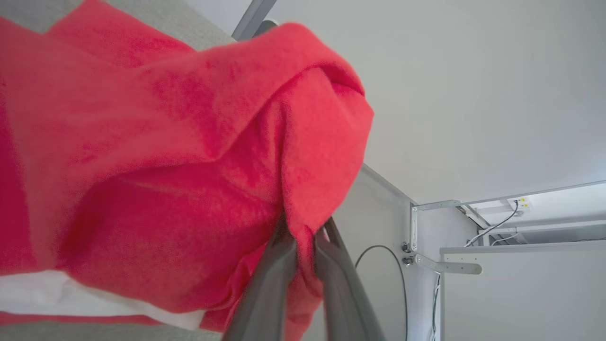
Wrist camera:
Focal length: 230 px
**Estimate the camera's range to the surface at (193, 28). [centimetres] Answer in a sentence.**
The camera's distance to the surface at (193, 28) comes out to 24.2cm.

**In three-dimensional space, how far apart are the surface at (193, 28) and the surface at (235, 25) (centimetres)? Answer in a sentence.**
The segment joining the surface at (193, 28) and the surface at (235, 25) has a length of 22.7cm.

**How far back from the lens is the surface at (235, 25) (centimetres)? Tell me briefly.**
The surface at (235, 25) sits 43.4cm from the camera.

